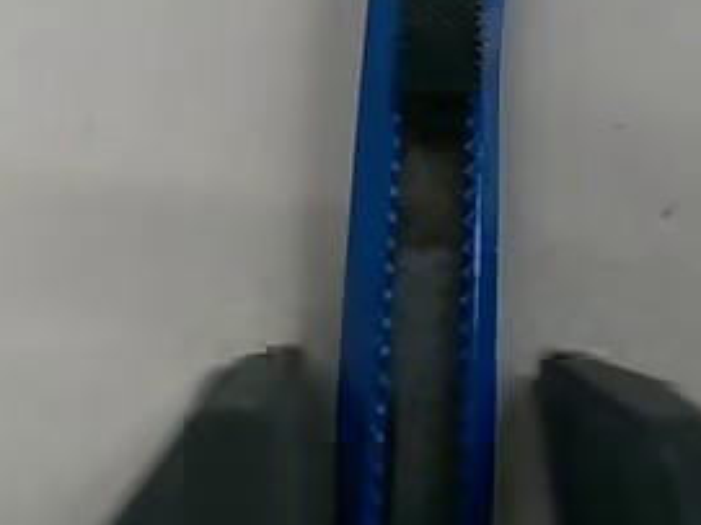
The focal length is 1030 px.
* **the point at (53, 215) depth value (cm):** 10.9
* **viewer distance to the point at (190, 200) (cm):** 11.0
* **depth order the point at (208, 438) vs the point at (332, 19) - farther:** point at (332, 19)
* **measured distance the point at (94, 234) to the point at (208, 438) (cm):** 4.0
